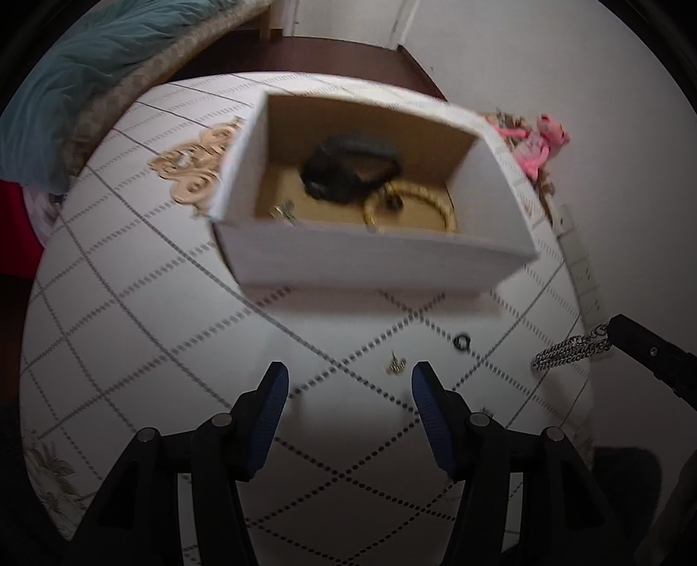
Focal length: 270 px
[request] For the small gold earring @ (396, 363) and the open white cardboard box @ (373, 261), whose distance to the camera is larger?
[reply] The small gold earring is further away.
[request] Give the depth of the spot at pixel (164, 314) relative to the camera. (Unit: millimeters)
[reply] Looks like 144 mm.
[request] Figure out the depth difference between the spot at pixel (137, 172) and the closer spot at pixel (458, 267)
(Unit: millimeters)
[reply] Depth difference is 32 mm.
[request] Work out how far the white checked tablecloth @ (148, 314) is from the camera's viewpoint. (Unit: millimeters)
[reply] I'd estimate 141 mm.
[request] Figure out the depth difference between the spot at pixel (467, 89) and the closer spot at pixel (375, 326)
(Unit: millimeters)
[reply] 793 mm.
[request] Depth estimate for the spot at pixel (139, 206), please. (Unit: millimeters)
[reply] The depth is 170 mm.
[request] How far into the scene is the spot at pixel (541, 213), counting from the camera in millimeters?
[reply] 278 mm from the camera.
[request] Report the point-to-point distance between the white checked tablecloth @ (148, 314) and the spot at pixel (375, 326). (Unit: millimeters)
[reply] Estimated: 152 mm.
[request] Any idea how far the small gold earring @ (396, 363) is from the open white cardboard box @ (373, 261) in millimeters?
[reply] Roughly 69 mm.
